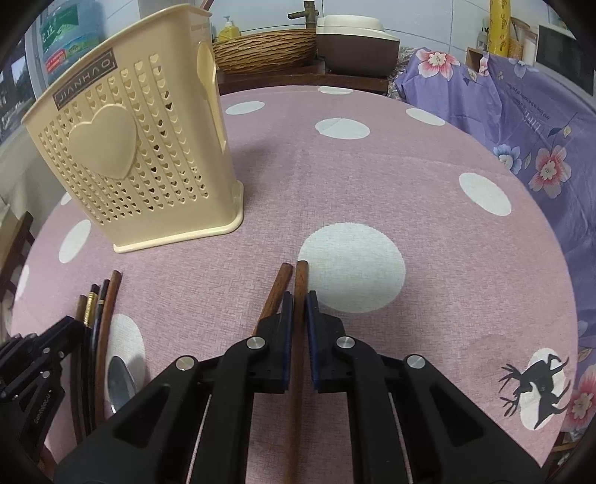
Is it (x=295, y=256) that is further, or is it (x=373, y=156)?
(x=373, y=156)

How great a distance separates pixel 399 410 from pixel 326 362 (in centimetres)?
3.1

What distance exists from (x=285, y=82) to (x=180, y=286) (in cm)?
61.1

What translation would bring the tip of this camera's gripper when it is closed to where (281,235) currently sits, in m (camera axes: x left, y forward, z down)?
(0.013, 0.033, -0.040)

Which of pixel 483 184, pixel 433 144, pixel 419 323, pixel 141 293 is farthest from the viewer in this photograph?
pixel 433 144

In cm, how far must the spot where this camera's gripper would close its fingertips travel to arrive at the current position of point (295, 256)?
3.4

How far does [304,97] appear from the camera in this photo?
0.36 m

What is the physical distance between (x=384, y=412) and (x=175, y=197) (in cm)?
15.6

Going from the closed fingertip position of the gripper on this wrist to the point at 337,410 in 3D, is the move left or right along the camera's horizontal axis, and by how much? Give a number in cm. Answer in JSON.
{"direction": "right", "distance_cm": 1.8}

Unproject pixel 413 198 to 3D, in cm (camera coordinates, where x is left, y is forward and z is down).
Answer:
(-9.9, 17.8, -3.6)

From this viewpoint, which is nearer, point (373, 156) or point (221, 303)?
point (221, 303)

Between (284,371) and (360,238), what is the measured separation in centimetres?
11.2

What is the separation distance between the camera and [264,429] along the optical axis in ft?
0.28

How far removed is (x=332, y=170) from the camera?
207 millimetres

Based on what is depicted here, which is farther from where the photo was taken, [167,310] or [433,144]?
[433,144]

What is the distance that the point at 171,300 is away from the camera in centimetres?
13.4

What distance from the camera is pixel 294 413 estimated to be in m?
0.09

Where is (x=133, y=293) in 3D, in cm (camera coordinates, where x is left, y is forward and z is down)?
(12.6, 13.8, 4.0)

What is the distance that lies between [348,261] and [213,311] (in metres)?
0.09

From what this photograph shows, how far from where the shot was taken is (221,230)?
16.4 centimetres

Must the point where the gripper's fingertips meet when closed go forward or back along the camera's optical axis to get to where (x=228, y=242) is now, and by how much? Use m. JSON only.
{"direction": "forward", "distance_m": 0.033}

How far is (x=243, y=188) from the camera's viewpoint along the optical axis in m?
0.20

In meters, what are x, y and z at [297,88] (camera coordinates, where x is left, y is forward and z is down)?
(0.002, 0.406, -0.321)

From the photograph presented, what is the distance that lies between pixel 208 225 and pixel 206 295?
0.05 meters

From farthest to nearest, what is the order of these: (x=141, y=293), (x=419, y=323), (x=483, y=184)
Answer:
(x=483, y=184)
(x=141, y=293)
(x=419, y=323)

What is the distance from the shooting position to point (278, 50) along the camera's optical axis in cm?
49.5

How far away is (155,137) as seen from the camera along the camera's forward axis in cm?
9.8
